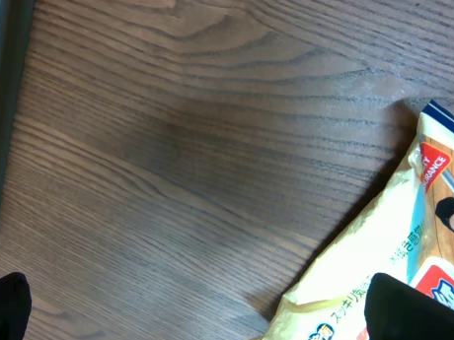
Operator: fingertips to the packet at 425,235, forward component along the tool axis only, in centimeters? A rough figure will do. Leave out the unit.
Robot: 9
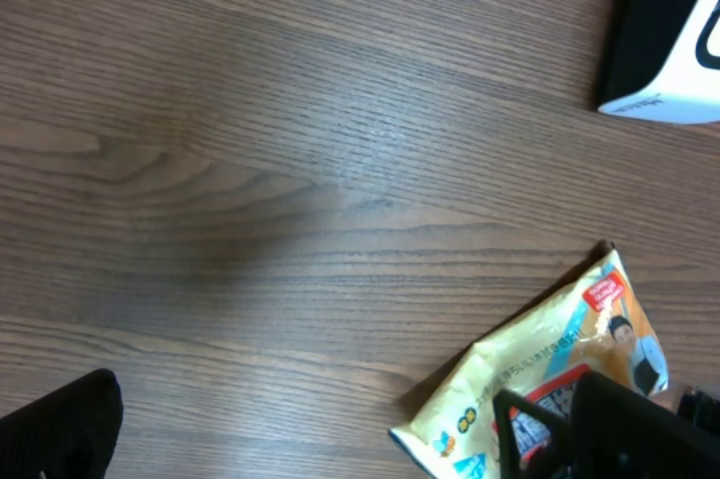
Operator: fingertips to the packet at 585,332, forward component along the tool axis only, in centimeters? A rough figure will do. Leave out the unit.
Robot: 19
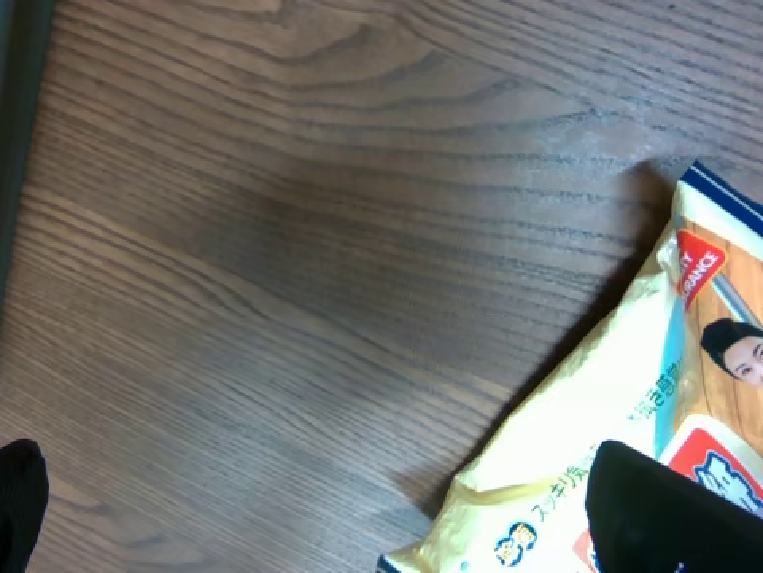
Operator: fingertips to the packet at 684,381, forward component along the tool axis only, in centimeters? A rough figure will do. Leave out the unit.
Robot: 8
